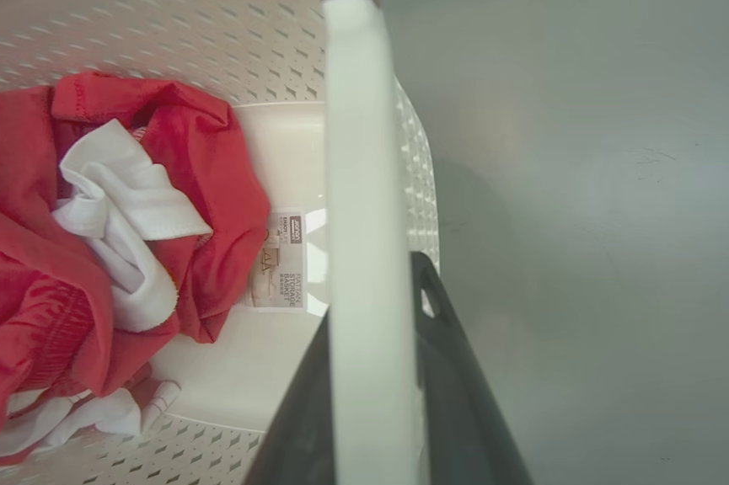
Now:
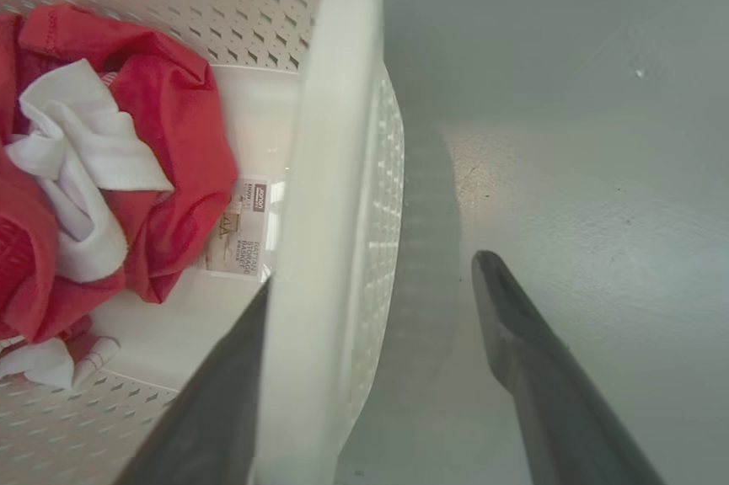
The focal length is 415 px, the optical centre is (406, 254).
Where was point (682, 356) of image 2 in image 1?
out of view
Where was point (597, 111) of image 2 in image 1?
out of view
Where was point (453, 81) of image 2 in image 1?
out of view
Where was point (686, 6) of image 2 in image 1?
out of view
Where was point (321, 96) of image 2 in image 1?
moved
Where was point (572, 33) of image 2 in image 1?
out of view
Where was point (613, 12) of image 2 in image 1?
out of view
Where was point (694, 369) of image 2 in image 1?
out of view
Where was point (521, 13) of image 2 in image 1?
out of view
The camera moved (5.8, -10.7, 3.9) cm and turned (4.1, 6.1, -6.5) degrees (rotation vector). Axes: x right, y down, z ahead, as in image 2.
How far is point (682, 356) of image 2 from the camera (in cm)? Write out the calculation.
In image 1: out of view, so can't triangulate
Depth by eye ≈ 19.1 cm
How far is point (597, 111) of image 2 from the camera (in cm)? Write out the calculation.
In image 1: out of view, so can't triangulate
Depth by eye ≈ 20.2 cm
